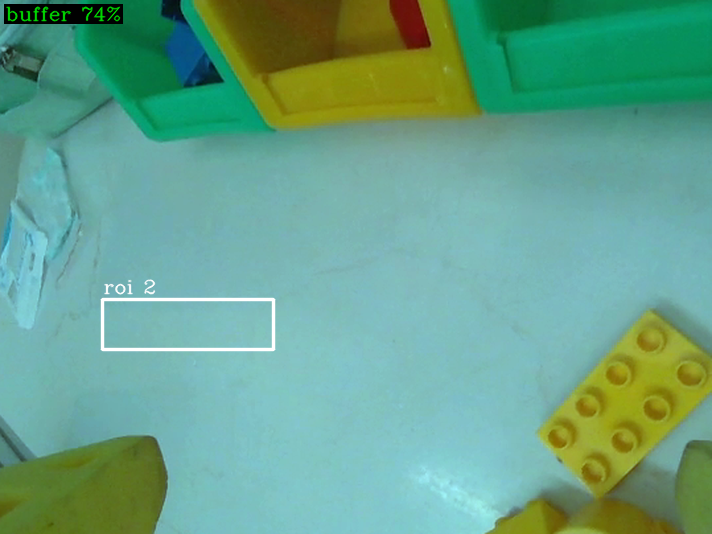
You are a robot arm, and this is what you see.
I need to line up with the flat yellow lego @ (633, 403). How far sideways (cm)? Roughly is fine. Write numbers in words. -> Right: seven centimetres
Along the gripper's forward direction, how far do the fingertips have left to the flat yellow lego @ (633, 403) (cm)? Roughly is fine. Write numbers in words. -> Seven centimetres
